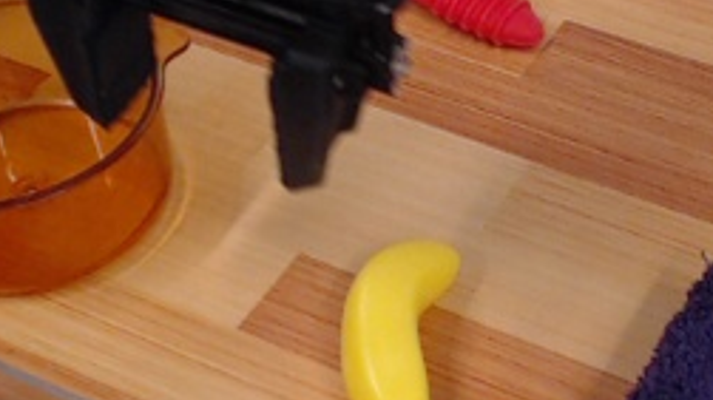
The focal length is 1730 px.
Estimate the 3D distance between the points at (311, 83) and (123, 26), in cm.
6.6
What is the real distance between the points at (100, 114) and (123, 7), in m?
0.028
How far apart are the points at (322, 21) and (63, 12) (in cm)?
6.5
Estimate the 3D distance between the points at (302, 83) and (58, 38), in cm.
6.6
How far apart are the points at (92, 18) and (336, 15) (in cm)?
6.5
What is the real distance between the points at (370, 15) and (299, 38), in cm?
1.7
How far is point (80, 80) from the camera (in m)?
0.420
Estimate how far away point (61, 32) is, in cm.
40.7
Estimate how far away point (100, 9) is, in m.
0.410
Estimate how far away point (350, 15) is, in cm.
38.3
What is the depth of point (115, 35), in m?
0.422
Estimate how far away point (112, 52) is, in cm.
42.3
